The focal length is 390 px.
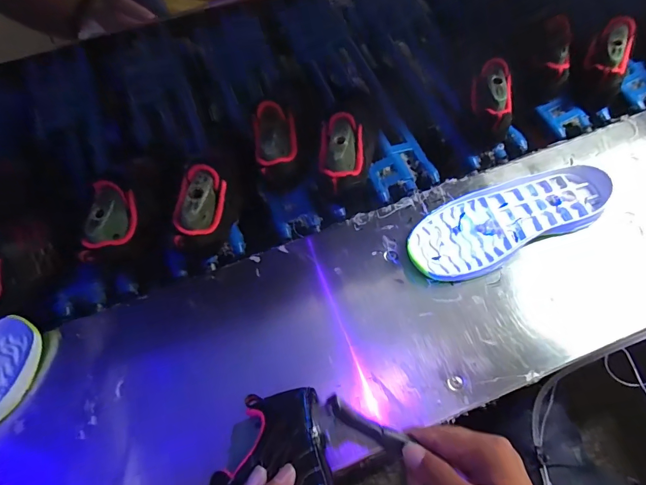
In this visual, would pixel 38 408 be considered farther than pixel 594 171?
No

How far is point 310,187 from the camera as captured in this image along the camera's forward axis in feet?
1.697

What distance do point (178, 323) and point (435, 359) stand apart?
27.3 cm

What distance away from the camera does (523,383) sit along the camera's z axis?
0.371 meters

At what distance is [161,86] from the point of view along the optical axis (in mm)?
642

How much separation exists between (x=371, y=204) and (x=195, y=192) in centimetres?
22.6

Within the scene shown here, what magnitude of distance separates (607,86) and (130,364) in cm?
69.8

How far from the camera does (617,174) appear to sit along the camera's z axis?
1.516 ft

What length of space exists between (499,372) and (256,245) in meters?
0.329

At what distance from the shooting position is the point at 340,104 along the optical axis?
595mm

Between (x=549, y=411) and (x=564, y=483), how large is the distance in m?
0.078

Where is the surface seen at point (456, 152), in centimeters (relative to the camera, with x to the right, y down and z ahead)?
(19.4, -12.9, 56.0)

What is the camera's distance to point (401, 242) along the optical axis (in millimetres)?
451

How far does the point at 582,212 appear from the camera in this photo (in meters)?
0.436

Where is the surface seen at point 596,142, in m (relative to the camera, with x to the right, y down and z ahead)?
(0.356, -0.129, 0.494)

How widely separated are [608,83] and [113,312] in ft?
2.281

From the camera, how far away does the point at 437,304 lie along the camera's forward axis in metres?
0.413

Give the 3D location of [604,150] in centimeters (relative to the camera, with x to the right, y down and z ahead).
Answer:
(36.0, -11.7, 48.5)

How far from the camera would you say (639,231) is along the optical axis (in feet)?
1.416

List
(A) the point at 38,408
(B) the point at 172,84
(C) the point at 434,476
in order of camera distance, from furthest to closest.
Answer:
(B) the point at 172,84
(A) the point at 38,408
(C) the point at 434,476

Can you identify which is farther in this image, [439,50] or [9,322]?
[439,50]

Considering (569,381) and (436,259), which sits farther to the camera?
(569,381)

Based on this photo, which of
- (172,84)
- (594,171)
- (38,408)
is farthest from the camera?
(172,84)
